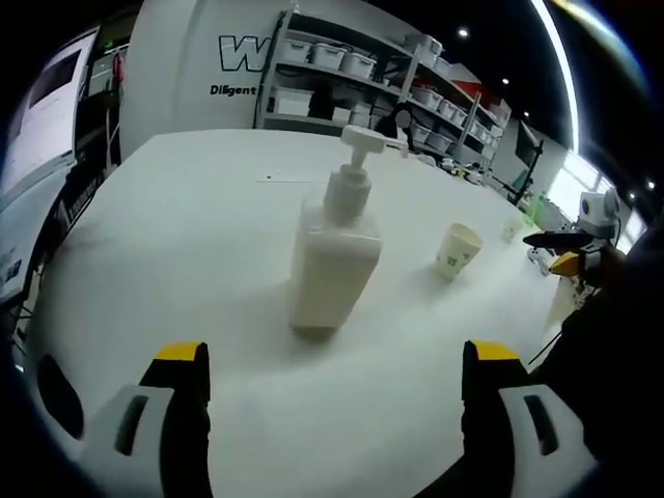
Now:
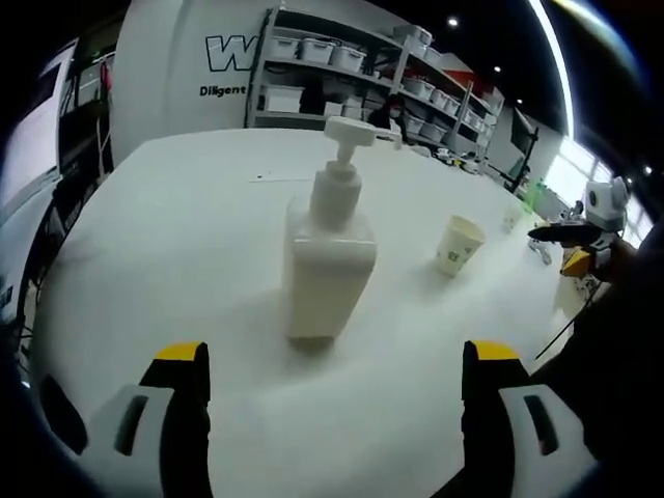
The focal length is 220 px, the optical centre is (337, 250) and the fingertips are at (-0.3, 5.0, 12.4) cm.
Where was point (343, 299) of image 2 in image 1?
[349, 290]
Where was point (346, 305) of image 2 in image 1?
[350, 297]
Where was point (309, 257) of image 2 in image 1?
[320, 248]
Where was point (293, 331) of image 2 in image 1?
[298, 320]
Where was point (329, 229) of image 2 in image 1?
[339, 224]
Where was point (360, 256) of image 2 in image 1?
[366, 250]
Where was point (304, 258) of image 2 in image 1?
[316, 249]
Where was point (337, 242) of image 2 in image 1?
[347, 236]
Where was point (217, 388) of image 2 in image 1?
[218, 384]
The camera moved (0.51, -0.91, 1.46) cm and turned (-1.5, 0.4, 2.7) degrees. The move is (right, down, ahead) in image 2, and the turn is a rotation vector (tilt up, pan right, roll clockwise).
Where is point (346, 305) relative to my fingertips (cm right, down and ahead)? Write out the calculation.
Match in image 1: (350, 297)
Lens distortion: small
Without the rotation = (350, 297) rotated by (1.5, -0.4, -2.7) degrees = (350, 290)
Shift in y = 290 - 305 = -15 px
Pixels from centre = 290 - 250 = 40 px
Depth = (focal length · move down - pixels from centre · move ahead) / shift = (220 · (-0.91) - 40 · 1.46) / (-15) = (-200.2 - 58.4) / (-15) = -258.6 / (-15) = 17.2 cm
Right of the camera = (x - centre x) · depth / focal length = (346 - 337) · 17.2 / 220 = 0.7 cm
Down from the camera = (y - centre y) · depth / focal length = (305 - 250) · 17.2 / 220 = 4.3 cm
From the fingertips = (right, down, depth) - fingertips = (0.7, 4.3, 17.2) - (-0.3, 5.0, 12.4) = (1.0, -0.7, 4.8) cm
Between the fingers? no
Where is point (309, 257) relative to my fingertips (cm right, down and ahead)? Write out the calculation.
Match in image 1: (320, 248)
Lens distortion: small
Without the rotation = (320, 248) rotated by (1.5, -0.4, -2.7) degrees = (318, 243)
Shift in y = 243 - 257 = -14 px
Pixels from centre = 243 - 250 = -7 px
Depth = (focal length · move down - pixels from centre · move ahead) / shift = (220 · (-0.91) - (-7) · 1.46) / (-14) = (-200.2 - (-10.22)) / (-14) = -189.98 / (-14) = 13.6 cm
Right of the camera = (x - centre x) · depth / focal length = (309 - 337) · 13.6 / 220 = -1.7 cm
Down from the camera = (y - centre y) · depth / focal length = (257 - 250) · 13.6 / 220 = 0.4 cm
From the fingertips = (right, down, depth) - fingertips = (-1.7, 0.4, 13.6) - (-0.3, 5.0, 12.4) = (-1.4, -4.6, 1.2) cm
Between the fingers? no
